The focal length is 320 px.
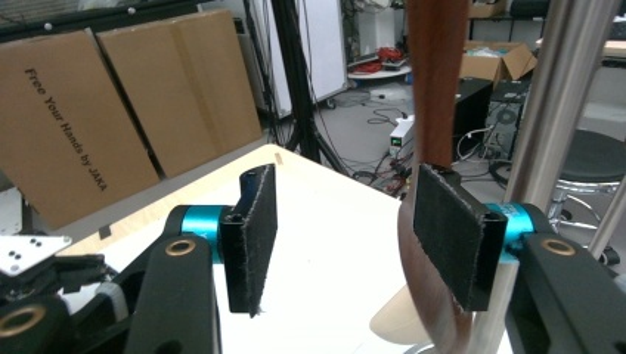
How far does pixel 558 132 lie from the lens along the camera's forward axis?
0.422 ft

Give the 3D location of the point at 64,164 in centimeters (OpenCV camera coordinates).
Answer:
(-134.5, -6.3, 171.7)

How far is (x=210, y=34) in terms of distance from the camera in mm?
1958

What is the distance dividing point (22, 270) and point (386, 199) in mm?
532

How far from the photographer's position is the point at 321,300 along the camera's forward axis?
1.435 ft

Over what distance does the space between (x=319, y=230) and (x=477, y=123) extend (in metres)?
1.54

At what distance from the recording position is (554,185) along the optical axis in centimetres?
14.3

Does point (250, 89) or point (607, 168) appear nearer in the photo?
point (607, 168)

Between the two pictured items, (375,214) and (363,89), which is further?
(363,89)

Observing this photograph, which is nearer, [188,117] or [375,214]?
[375,214]

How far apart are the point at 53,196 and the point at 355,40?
272.9cm

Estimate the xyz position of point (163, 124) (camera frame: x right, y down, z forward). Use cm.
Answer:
(-92.4, -31.7, 196.7)

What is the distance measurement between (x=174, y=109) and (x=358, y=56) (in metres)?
1.92

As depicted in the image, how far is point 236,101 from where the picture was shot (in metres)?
2.21

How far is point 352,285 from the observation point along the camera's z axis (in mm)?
449

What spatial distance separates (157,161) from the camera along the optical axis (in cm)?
211.8

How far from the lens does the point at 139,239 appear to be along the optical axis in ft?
1.99
